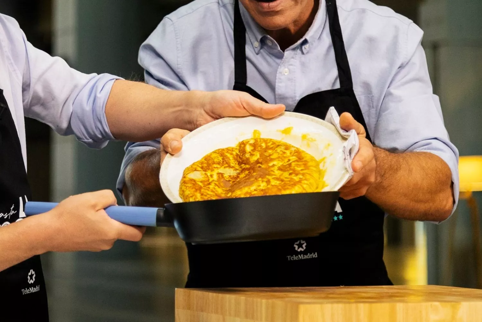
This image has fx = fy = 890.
how far is point (x=416, y=171) from the black frying pan near (x=232, y=215) in real life
Report lengths in m.
Answer: approximately 0.59 m
How far is the black frying pan near (x=232, y=215) from me, looking through this camera? Report lengths in m.
Answer: approximately 1.17 m
What's the distance from my viewpoint to the spanish potato omelette near (x=252, y=171)? Report lengths in m.
Answer: approximately 1.40 m
Depth reading at the shirt cuff near (x=93, y=111)? Report lengths in m.
Answer: approximately 1.60 m
Taking depth into account, what's the distance between the spanish potato omelette near (x=252, y=171) and the shirt cuff near (x=93, y=111)? Report lengths in m.
Answer: approximately 0.36 m
Could you work out the distance between point (x=9, y=154) and point (x=289, y=186)? Report lengths in m.
Answer: approximately 0.48 m
